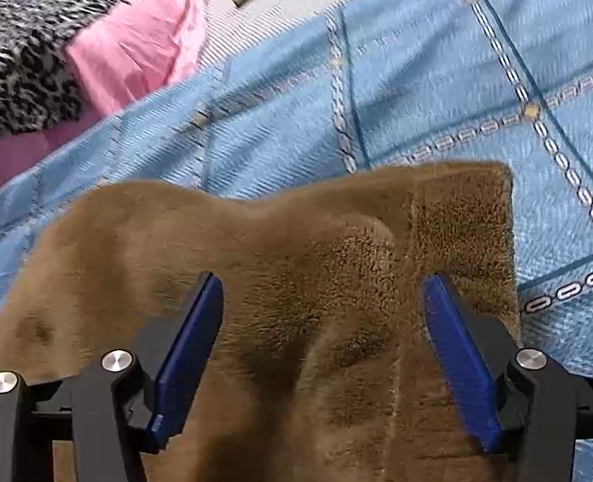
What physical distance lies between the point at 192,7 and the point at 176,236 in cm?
153.6

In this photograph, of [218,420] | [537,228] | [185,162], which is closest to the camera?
[218,420]

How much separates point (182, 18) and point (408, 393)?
4.857ft

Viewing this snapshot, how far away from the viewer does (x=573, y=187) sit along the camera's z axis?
18.5cm

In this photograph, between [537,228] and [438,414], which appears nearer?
[438,414]

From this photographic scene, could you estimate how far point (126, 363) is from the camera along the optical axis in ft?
0.252

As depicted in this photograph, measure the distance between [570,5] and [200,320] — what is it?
0.341 meters

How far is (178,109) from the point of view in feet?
1.261

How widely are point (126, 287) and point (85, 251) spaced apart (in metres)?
0.040

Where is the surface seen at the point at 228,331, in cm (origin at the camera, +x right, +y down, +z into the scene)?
(-2.5, 3.3, 14.6)

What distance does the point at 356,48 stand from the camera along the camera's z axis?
31.4cm

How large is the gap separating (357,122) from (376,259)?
16.5 centimetres

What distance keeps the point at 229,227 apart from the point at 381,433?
10.3 cm

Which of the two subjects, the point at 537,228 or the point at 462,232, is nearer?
the point at 462,232

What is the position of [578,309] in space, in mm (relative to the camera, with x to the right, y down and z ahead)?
(127, 36, 155)

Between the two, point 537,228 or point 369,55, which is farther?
point 369,55

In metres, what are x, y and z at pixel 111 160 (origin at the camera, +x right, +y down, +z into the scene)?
(-0.195, -0.079, 0.396)

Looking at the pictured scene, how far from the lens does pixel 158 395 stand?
74 mm

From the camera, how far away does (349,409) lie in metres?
0.116

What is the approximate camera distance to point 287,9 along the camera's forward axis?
0.965m

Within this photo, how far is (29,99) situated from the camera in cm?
73.5

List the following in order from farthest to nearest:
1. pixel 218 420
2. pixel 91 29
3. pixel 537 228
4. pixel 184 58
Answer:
1. pixel 184 58
2. pixel 91 29
3. pixel 537 228
4. pixel 218 420

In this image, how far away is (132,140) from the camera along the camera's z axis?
39.6 cm
